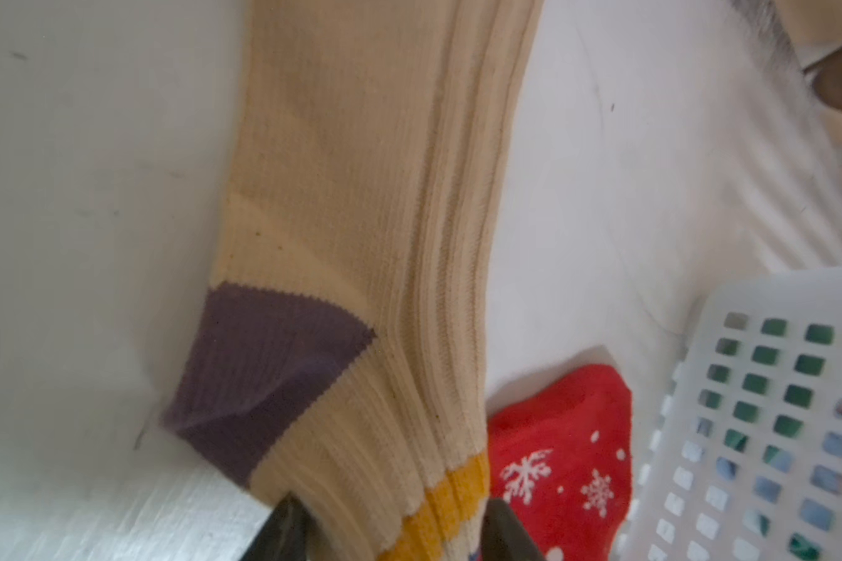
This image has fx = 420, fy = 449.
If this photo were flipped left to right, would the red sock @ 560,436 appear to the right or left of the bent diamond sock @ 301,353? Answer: left
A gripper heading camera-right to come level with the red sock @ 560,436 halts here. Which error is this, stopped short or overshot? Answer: stopped short
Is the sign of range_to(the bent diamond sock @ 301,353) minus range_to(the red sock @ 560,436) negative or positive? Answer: negative
